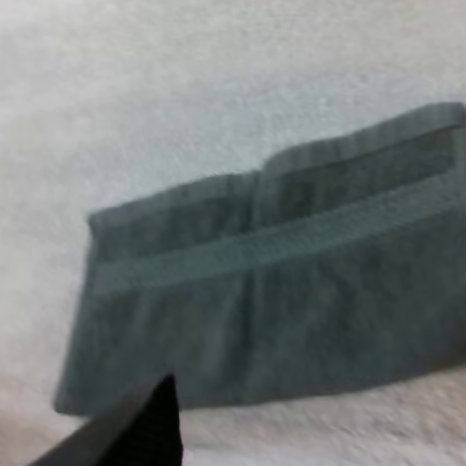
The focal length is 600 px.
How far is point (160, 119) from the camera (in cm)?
45.4
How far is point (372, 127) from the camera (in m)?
0.372
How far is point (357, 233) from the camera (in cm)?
36.0
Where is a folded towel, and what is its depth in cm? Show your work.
Position in the image: (287, 289)
Opposite edges: (239, 174), (300, 397)
Apparent size = √((300 - 239)² + (397 - 174)²) = 231 px
Physical size ≈ 15.3 cm
Distance = focal length · physical size / apparent size = 600 · 15.3 / 231 = 39.7 cm
